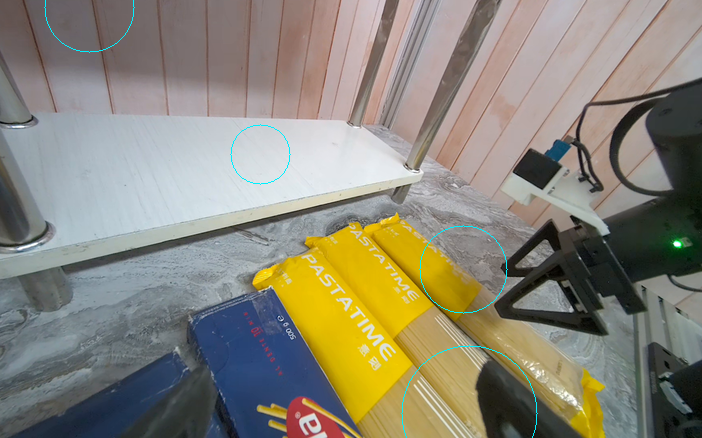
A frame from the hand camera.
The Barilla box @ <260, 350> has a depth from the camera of 0.191m.
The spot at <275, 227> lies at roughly 0.347m from the camera.
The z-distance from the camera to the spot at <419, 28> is 0.714m.
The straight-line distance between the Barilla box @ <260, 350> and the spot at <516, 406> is 0.166m.
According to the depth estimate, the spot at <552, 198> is 0.248m from the camera.
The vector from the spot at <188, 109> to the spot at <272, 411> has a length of 0.497m.
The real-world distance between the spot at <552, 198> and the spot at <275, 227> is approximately 0.297m.
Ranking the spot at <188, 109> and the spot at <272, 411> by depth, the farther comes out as the spot at <188, 109>.
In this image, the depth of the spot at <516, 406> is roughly 0.074m.
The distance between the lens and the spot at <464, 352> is 0.260m.
